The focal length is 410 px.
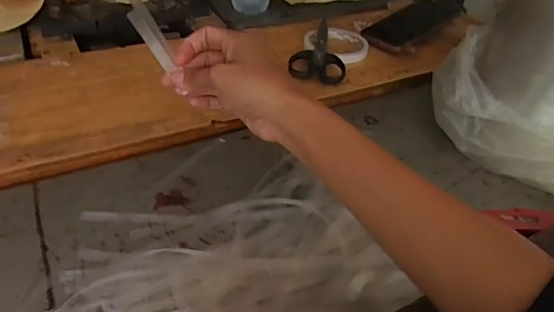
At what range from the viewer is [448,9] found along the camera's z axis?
53.15 inches

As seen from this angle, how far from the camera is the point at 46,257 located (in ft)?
1.058

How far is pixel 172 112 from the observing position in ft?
1.502

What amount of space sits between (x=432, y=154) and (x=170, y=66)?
0.975 ft

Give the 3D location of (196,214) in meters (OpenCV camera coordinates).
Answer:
(-0.072, 0.052, 0.369)

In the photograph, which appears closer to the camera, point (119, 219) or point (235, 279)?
point (235, 279)

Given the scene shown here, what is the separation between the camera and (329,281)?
31.5cm

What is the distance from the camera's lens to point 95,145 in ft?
1.361

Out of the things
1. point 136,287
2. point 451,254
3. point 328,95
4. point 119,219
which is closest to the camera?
point 451,254

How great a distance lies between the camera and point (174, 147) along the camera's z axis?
43.6 centimetres

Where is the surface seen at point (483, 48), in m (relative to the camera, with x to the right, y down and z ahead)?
(0.220, -0.115, 0.440)

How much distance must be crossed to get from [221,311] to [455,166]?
0.303 m

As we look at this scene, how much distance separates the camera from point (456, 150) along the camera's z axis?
468 millimetres

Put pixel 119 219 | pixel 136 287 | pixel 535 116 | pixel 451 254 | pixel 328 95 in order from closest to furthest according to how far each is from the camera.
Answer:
pixel 451 254
pixel 136 287
pixel 119 219
pixel 535 116
pixel 328 95

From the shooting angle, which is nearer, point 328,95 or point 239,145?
point 239,145

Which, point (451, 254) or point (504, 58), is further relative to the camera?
point (504, 58)

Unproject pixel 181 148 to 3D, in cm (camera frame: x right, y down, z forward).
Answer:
(-10.1, -0.8, 43.6)

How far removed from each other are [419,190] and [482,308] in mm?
69

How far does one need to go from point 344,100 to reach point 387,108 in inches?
2.16

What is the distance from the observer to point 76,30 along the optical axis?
0.594 metres

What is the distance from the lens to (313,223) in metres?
0.355

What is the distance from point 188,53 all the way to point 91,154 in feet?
0.500

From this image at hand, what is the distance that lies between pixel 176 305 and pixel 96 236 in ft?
0.338
